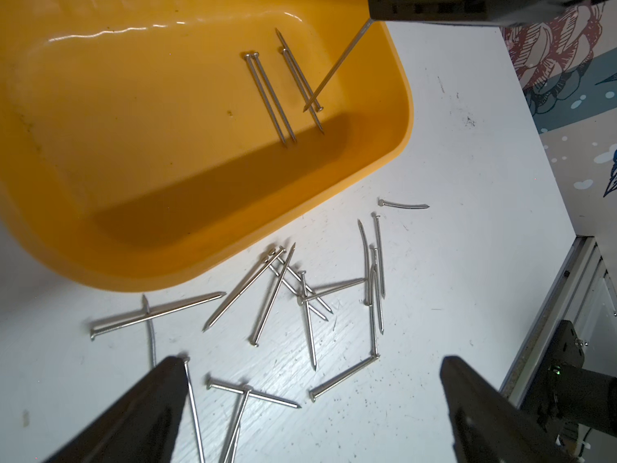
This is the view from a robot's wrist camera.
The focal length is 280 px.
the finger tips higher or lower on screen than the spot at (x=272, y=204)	lower
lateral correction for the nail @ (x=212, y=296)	left
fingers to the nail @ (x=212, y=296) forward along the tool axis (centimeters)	8.0
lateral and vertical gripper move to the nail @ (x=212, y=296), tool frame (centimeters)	left by 7.0 and down by 4.4
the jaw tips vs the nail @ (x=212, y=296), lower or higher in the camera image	lower
